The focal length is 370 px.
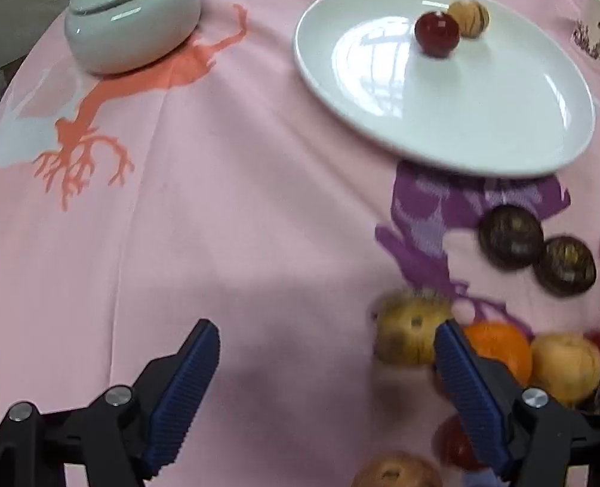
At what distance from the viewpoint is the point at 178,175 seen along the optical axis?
0.234 meters

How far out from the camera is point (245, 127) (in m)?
0.244

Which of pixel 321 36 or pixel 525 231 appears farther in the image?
pixel 321 36

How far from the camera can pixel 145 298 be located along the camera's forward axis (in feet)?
0.654

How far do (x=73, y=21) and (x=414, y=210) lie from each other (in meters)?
0.328

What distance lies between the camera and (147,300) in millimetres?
199

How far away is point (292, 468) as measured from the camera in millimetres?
161

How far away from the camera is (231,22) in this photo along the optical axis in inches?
12.09

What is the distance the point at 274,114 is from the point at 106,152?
0.432ft

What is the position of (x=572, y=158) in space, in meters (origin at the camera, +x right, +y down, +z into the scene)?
(0.178, -0.055, 0.188)

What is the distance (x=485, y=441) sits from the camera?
0.229 feet

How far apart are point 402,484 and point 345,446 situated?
0.138 feet

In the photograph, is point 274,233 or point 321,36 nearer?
point 274,233

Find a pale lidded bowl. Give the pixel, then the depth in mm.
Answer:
[133, 14], 240 mm

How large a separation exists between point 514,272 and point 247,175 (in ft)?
0.587

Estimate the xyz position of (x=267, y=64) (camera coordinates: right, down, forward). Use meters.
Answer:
(-0.028, -0.147, 0.277)

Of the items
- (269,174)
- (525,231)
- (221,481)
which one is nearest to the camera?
(221,481)

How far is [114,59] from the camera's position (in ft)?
0.877
